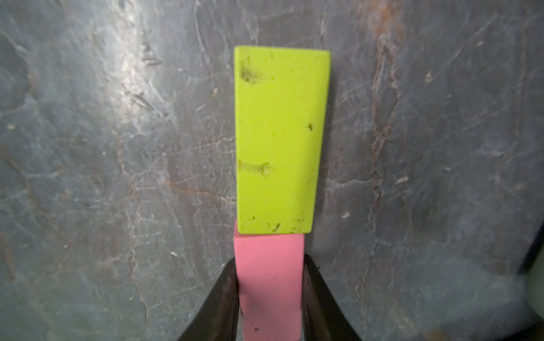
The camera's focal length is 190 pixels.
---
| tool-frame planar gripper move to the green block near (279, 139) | 0.1 inches right, then 2.6 inches up. |
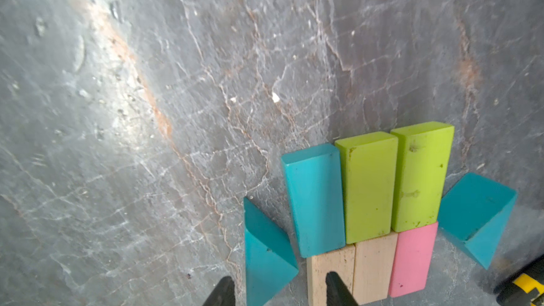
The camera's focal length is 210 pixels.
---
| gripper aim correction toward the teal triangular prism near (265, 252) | 0.3 inches left, then 0.4 inches up. |
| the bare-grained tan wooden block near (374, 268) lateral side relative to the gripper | Right. |
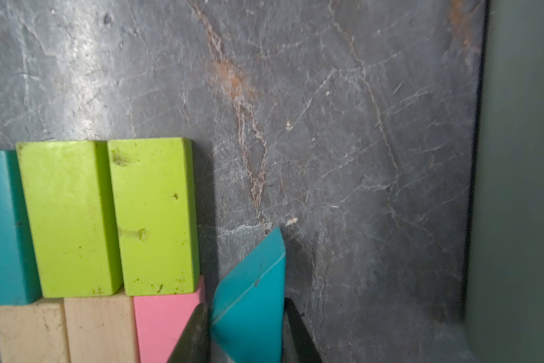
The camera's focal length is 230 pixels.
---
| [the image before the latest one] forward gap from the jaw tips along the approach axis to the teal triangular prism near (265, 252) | 0.5 inches. |
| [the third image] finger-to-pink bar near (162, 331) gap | 1.4 inches. |
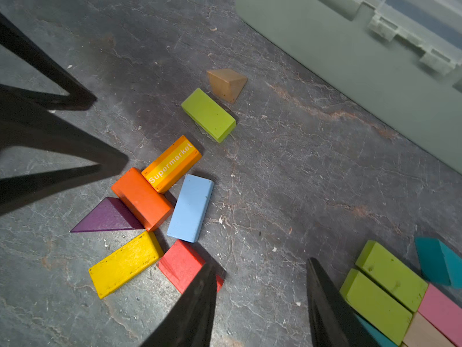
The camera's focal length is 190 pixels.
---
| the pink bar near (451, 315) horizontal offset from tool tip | 7.1 inches right. |
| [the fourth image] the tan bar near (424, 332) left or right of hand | Right. |
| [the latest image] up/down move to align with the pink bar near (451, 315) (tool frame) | 4.4 inches down. |
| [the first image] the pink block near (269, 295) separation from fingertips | 0.4 inches. |
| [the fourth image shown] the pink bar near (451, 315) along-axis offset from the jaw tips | 1.8 inches. |
